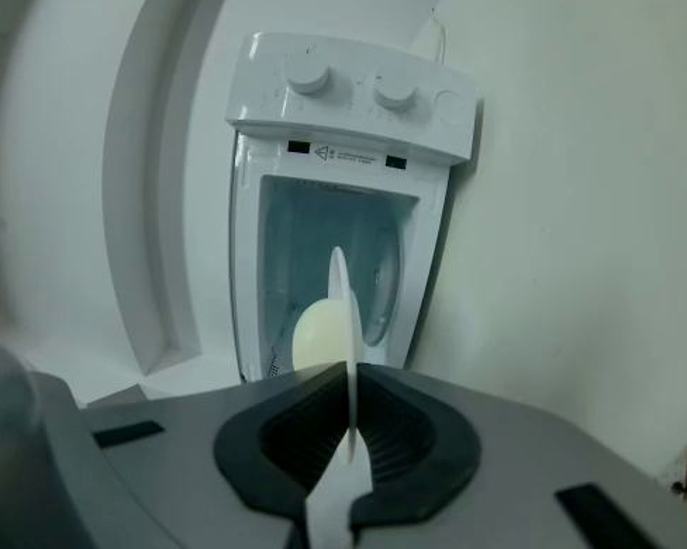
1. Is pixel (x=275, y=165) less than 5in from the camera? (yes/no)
No.
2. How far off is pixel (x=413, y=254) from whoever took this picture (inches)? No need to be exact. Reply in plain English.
The camera is separated from pixel (x=413, y=254) by 10in.
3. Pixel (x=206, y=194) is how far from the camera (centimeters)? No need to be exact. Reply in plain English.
From the viewpoint of this photo, pixel (x=206, y=194) is 51cm away.
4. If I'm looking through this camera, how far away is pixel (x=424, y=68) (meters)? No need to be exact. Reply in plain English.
From the viewpoint of this photo, pixel (x=424, y=68) is 0.14m away.
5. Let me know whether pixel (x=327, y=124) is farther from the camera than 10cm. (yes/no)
Yes.
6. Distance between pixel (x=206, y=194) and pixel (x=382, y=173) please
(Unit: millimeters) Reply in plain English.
The estimated distance from pixel (x=382, y=173) to pixel (x=206, y=194) is 528mm.
